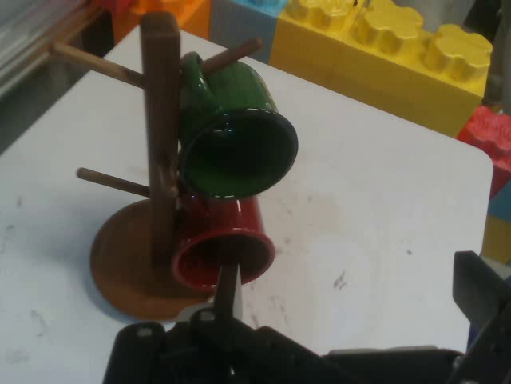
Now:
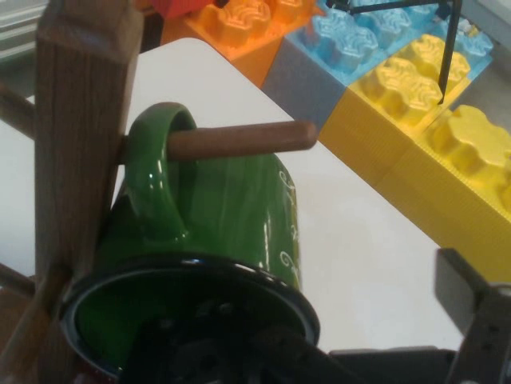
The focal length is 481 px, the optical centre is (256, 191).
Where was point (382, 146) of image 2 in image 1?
[321, 55]
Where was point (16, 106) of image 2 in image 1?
[131, 73]
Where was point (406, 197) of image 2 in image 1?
[354, 89]
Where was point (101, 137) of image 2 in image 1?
[173, 74]
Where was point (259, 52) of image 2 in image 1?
[197, 13]
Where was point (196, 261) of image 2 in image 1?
[232, 113]
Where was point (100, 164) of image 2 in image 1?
[174, 88]
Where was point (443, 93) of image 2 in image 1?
out of view
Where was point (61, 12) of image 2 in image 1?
[145, 24]
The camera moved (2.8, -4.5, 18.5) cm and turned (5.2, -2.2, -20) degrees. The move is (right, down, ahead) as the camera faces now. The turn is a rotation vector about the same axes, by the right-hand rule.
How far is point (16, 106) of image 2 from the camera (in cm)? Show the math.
In image 1: (131, 73)
Lens distortion: small
Corrected for the turn = (131, 73) rotated by (-5.2, 2.2, 20) degrees = (192, 87)
Shift in x = 192 − 16 = 176 px
Pixels from centre = 192 − 256 = -64 px
Depth = (focal length × move right − pixels from centre × move ahead) ÷ shift = (481 × 2.8 − (-64) × 18.5) ÷ 176 = (1346.8 − (-1184)) ÷ 176 = 2530.8 ÷ 176 = 14.4 cm
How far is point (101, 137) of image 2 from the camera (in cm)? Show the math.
In image 1: (173, 74)
Lens distortion: small
Corrected for the turn = (173, 74) rotated by (-5.2, 2.2, 20) degrees = (229, 101)
Shift in x = 229 − 101 = 128 px
Pixels from centre = 229 − 256 = -27 px
Depth = (focal length × move right − pixels from centre × move ahead) ÷ shift = (481 × 2.8 − (-27) × 18.5) ÷ 128 = (1346.8 − (-499.5)) ÷ 128 = 1846.3 ÷ 128 = 14.4 cm
